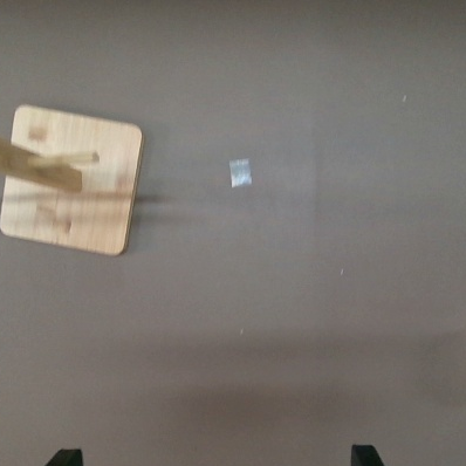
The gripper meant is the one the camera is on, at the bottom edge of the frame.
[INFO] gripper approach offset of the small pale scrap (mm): 410
